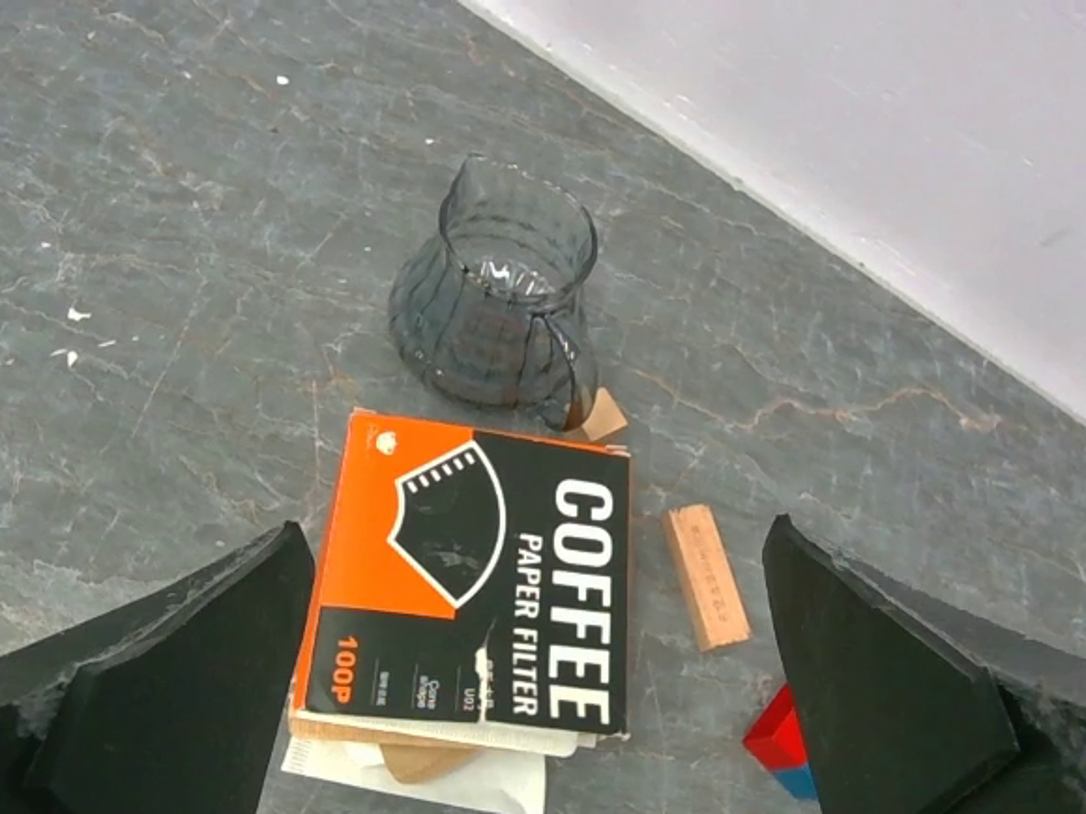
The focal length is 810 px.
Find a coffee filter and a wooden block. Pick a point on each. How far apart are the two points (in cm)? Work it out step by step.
Coffee filter: at (495, 788), depth ≈ 36.2 cm
Wooden block: at (706, 575), depth ≈ 42.0 cm
Gap in the image plane ≈ 13.7 cm
Depth gap = 42.0 − 36.2 = 5.8 cm
Distance = √(gap in the image plane² + depth gap²) = √(13.7² + 5.8²) = 14.9 cm
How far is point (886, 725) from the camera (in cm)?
9.8
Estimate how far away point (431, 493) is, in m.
0.35
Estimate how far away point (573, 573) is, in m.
0.36
